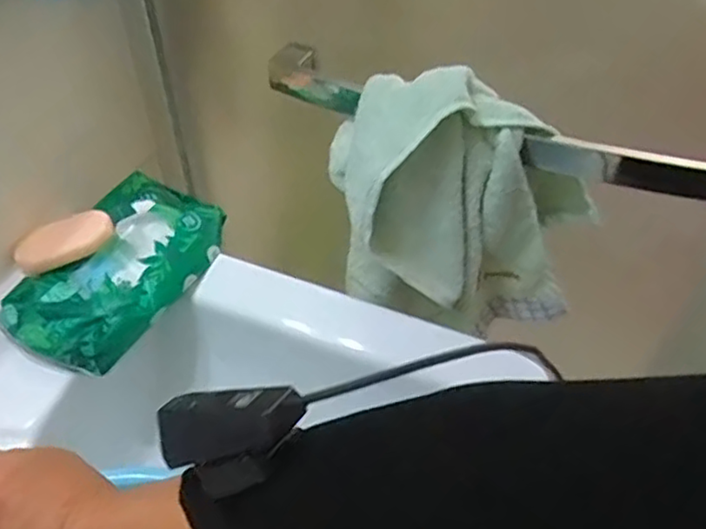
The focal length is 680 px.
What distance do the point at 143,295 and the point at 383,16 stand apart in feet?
1.761

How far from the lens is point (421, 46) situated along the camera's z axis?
90.1cm

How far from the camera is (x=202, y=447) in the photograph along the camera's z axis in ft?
1.087

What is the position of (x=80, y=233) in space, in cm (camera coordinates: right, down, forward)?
(-25.6, -3.0, 64.8)

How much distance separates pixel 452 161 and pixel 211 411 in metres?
0.302

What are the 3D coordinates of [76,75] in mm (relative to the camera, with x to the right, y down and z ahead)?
(-284, -195, 704)

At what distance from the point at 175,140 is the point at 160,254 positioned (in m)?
0.219

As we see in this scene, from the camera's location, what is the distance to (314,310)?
0.624 meters

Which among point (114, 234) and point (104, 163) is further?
point (104, 163)

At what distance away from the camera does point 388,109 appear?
54.4 centimetres

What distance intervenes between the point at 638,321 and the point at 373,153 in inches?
14.95

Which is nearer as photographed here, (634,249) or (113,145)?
(634,249)

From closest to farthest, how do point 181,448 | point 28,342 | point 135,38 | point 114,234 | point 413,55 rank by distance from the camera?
point 181,448
point 28,342
point 114,234
point 135,38
point 413,55

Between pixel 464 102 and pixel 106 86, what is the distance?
41.3 centimetres

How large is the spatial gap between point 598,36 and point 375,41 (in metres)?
0.413

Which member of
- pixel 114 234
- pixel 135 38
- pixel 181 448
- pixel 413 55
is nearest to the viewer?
pixel 181 448

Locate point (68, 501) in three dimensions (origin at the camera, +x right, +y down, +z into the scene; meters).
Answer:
(-0.160, 0.133, 0.391)

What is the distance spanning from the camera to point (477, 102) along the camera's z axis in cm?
53.9

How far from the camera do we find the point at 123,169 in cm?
76.7

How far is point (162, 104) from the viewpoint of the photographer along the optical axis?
765mm

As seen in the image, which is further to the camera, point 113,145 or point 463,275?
point 113,145

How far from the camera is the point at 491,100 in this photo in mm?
547

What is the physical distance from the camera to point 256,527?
12.65 inches
